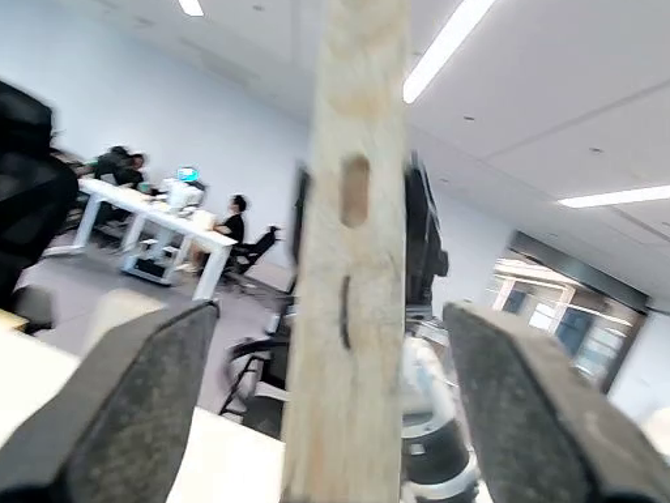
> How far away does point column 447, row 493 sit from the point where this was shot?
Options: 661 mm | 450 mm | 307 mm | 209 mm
307 mm
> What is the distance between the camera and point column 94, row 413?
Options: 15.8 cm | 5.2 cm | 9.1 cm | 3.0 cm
5.2 cm
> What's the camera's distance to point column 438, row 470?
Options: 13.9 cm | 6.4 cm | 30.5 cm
30.5 cm
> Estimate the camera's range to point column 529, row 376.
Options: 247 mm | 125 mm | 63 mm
63 mm
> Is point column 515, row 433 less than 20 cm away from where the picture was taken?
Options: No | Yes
Yes
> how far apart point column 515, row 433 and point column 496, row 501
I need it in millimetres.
16 mm
